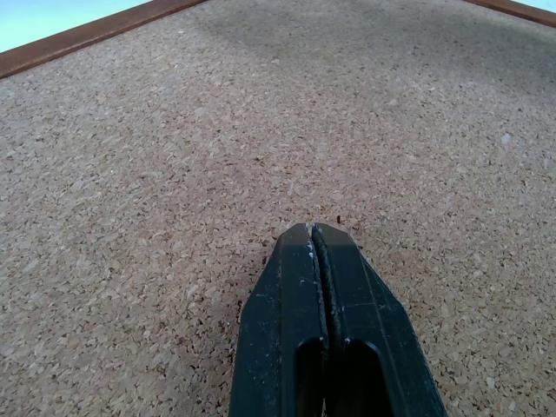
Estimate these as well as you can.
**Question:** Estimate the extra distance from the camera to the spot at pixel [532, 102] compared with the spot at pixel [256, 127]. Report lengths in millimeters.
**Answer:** 23 mm.

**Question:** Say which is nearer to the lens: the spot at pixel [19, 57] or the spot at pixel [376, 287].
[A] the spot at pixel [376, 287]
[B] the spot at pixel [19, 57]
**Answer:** [A] the spot at pixel [376, 287]

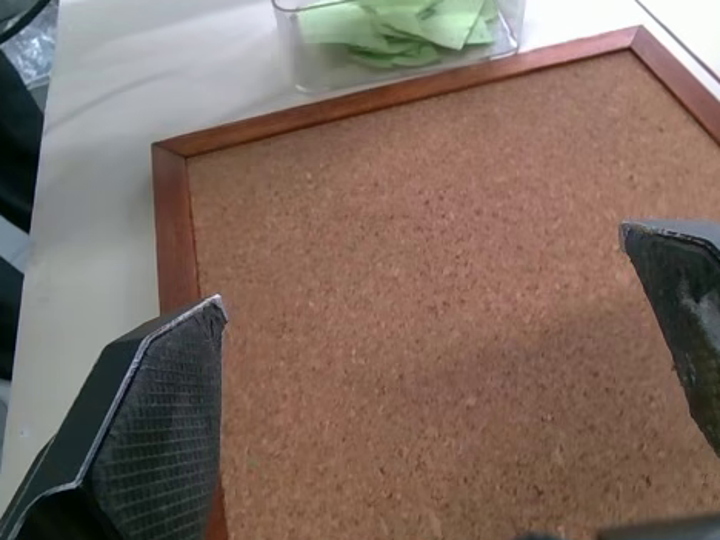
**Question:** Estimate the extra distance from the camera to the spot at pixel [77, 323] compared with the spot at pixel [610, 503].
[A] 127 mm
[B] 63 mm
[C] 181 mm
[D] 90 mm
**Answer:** [B] 63 mm

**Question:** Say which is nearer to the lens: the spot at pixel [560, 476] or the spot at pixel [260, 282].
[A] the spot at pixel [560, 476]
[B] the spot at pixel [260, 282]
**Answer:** [A] the spot at pixel [560, 476]

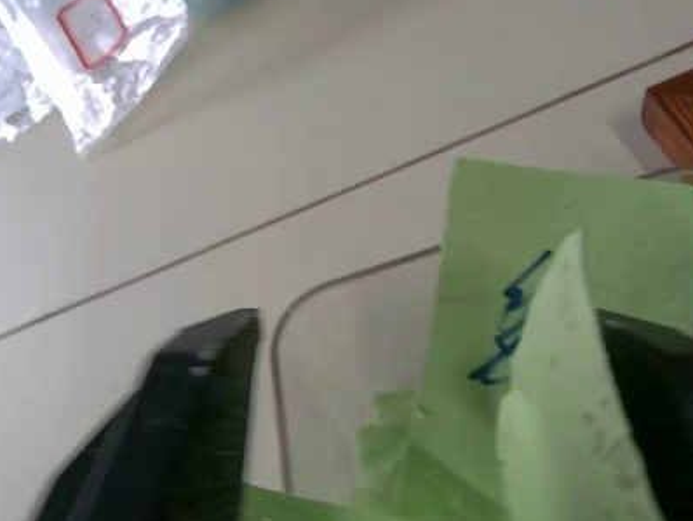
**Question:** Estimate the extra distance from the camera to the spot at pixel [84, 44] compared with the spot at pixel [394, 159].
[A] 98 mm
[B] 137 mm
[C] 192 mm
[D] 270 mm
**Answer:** [A] 98 mm

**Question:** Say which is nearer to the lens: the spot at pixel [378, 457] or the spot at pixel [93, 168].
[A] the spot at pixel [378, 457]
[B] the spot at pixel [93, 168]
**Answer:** [A] the spot at pixel [378, 457]

